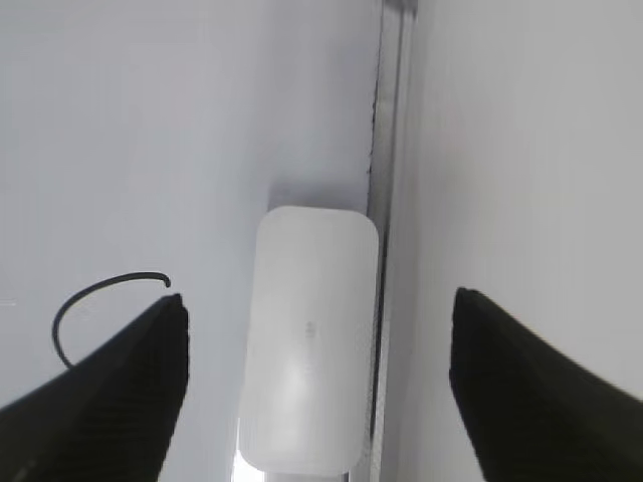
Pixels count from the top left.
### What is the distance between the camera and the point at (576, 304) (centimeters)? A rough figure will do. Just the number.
27

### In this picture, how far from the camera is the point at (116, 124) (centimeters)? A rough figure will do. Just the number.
27

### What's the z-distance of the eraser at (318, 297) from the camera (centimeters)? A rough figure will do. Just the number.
26

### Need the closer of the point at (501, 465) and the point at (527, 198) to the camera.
point at (501, 465)

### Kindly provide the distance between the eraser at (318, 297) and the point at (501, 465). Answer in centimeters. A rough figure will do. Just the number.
17

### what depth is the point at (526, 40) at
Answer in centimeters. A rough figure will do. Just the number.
27

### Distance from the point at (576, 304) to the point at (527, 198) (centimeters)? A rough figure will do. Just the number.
6

